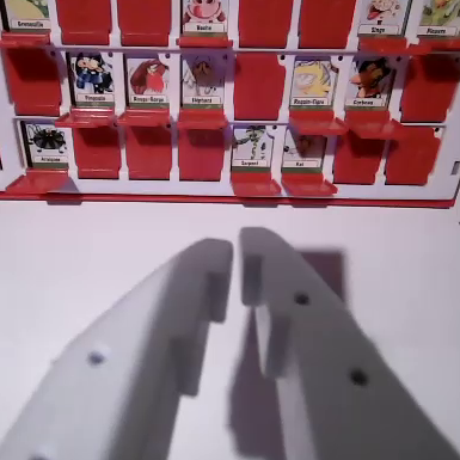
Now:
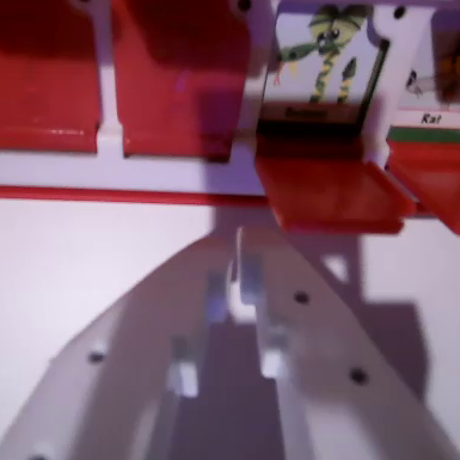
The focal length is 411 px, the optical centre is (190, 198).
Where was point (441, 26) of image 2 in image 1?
[293, 130]
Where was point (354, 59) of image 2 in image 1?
[264, 142]
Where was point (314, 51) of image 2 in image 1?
[249, 140]
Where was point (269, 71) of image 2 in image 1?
[233, 147]
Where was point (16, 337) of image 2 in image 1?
[135, 256]
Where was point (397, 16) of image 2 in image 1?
[274, 128]
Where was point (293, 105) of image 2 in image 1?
[244, 160]
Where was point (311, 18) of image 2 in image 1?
[246, 129]
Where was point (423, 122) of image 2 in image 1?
[296, 165]
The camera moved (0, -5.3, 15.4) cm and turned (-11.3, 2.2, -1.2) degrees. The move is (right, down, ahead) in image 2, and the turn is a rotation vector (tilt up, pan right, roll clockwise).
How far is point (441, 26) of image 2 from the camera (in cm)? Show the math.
In image 1: (293, 130)
Lens distortion: small
Without the rotation = (293, 130) rotated by (11.3, -2.2, 1.2) degrees = (284, 46)
Shift in x = 284 - 441 = -157 px
Pixels from centre = 284 - 190 = 94 px
Depth = (focal length * move right - pixels from centre * move ahead) / shift = (411 * 0 - 94 * 15.4) / (-157) = (0 - 1447.6) / (-157) = -1447.6 / (-157) = 9.2 cm
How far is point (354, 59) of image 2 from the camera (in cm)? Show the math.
In image 1: (264, 142)
Lens distortion: small
Without the rotation = (264, 142) rotated by (11.3, -2.2, 1.2) degrees = (253, 58)
Shift in x = 253 - 354 = -101 px
Pixels from centre = 253 - 190 = 63 px
Depth = (focal length * move right - pixels from centre * move ahead) / shift = (411 * 0 - 63 * 15.4) / (-101) = (0 - 970.2) / (-101) = -970.2 / (-101) = 9.6 cm
